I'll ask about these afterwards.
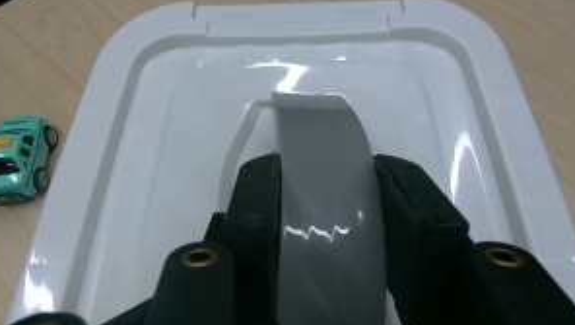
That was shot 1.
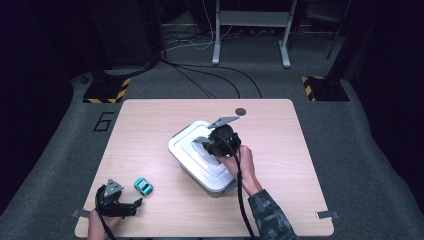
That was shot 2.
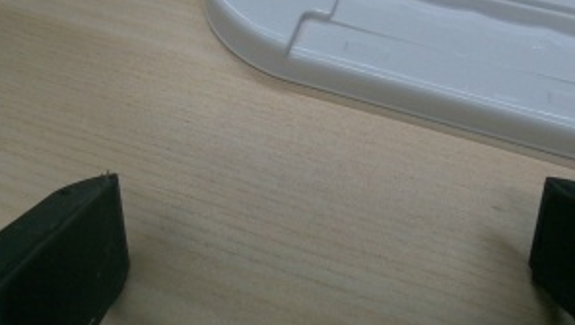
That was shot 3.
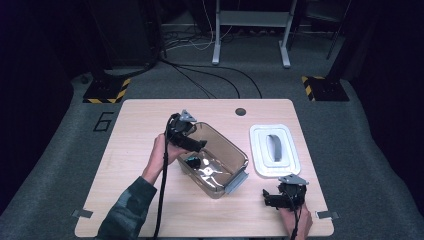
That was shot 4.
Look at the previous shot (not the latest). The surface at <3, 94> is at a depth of 4.7 inches.
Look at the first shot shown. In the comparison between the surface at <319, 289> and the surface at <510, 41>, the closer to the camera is the surface at <319, 289>.
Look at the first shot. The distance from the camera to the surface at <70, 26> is 15.0 inches.
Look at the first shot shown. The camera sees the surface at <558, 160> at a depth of 11.4 inches.
